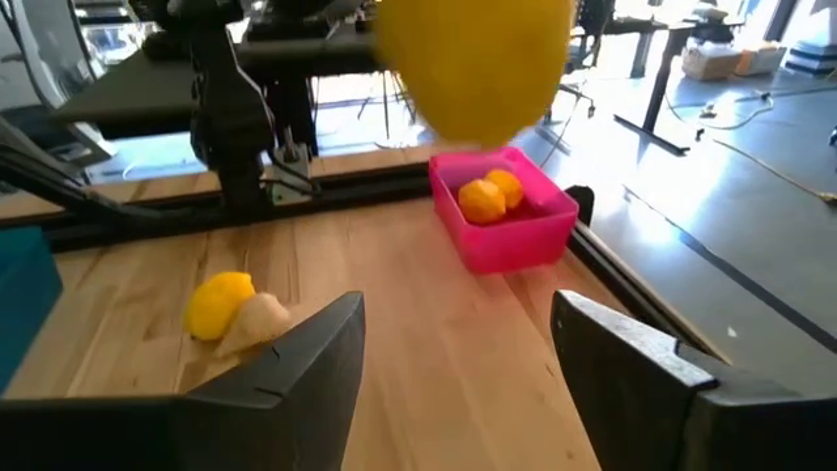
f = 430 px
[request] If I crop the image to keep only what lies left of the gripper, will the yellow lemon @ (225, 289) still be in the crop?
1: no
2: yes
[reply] 2
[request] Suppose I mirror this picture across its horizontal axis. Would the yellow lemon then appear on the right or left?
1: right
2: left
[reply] 2
